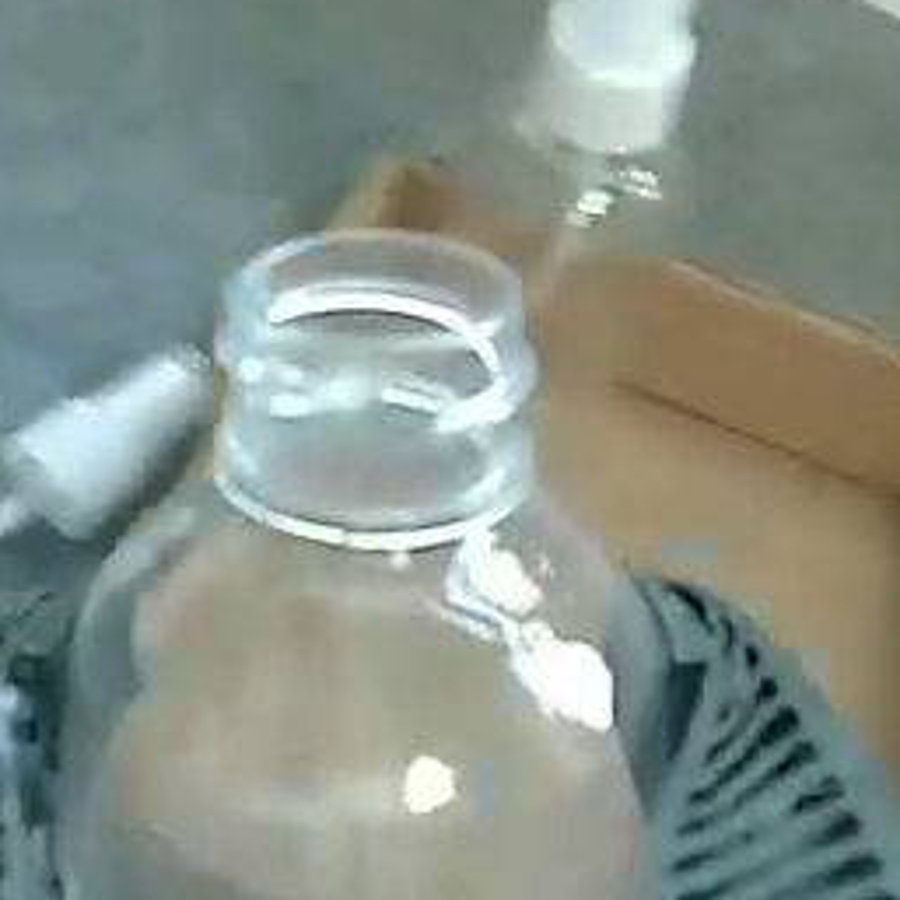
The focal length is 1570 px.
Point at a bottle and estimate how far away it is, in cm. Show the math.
Location: (355, 835)
Edge pixels: (68, 691), (649, 691)
Size in pixels = 649 - 68 = 581 px
Physical size ~ 3.9 cm
Depth = focal length * physical size / size in pixels = 1570 * 3.9 / 581 = 10.5 cm
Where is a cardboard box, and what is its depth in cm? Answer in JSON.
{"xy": [877, 495], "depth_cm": 34.7}
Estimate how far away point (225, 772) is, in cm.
10.0
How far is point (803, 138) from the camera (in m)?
0.419
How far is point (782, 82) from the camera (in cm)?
43.1
